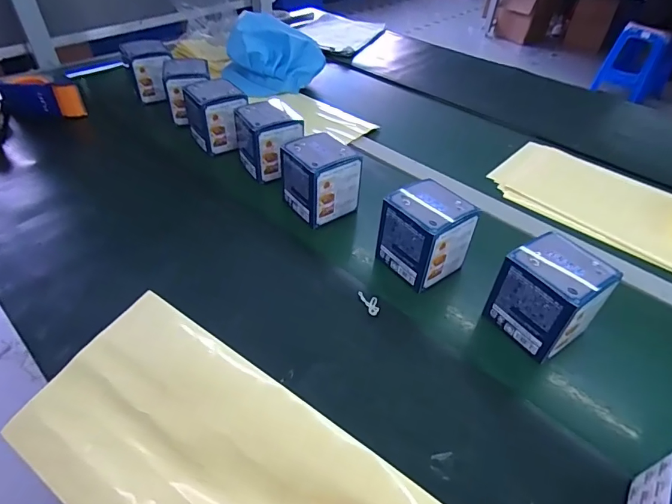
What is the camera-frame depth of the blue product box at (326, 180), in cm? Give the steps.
Opposite edges: (318, 132), (318, 227)
True size parallel to the image plane ~ 13.2 cm
Size in pixels = 227 - 132 = 95 px
Focal length ~ 420 px
Depth = focal length * true size / size in pixels = 420 * 13.2 / 95 = 58.4 cm
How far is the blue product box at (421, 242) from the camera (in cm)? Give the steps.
Opposite edges: (450, 190), (396, 274)
True size parallel to the image plane ~ 12.1 cm
Size in pixels = sqrt((450 - 396)**2 + (274 - 190)**2) = 100 px
Depth = focal length * true size / size in pixels = 420 * 12.1 / 100 = 50.8 cm
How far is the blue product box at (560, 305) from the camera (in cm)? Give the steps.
Opposite edges: (579, 245), (512, 339)
True size parallel to the image plane ~ 12.1 cm
Size in pixels = sqrt((579 - 512)**2 + (339 - 245)**2) = 115 px
Depth = focal length * true size / size in pixels = 420 * 12.1 / 115 = 44.2 cm
